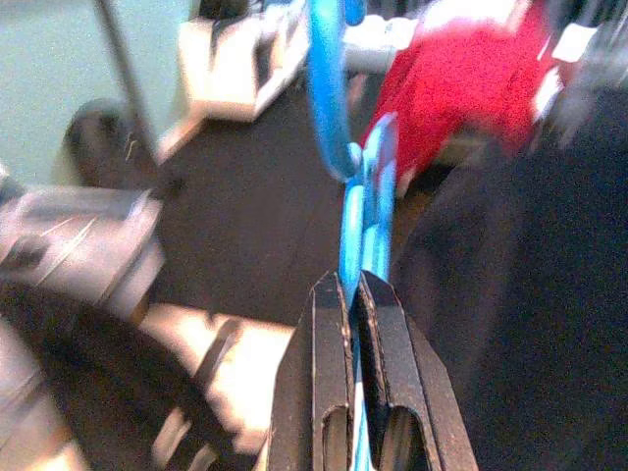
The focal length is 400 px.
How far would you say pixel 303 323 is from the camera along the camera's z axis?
84 mm

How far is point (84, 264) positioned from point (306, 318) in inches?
34.83

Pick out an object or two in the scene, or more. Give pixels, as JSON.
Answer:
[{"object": "blue hanger", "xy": [353, 211]}]

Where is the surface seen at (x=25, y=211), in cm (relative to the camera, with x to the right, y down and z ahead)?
(-66.1, -4.6, 90.7)

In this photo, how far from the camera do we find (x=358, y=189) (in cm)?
10.2

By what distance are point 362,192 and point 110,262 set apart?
876mm

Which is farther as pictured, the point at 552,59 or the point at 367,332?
the point at 552,59

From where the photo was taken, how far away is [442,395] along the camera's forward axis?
0.070 metres

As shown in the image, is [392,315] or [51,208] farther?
[51,208]

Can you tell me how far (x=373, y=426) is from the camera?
0.235ft

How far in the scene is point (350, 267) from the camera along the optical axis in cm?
9.7

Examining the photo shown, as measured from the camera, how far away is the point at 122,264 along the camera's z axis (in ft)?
2.838

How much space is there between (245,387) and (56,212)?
59.8 centimetres

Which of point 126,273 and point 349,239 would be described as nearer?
point 349,239

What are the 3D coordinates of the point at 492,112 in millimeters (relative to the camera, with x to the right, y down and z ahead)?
(525, -351, 1166)

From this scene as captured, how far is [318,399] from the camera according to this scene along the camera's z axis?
66mm

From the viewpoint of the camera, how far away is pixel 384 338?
79 mm

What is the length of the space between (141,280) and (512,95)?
1152 mm
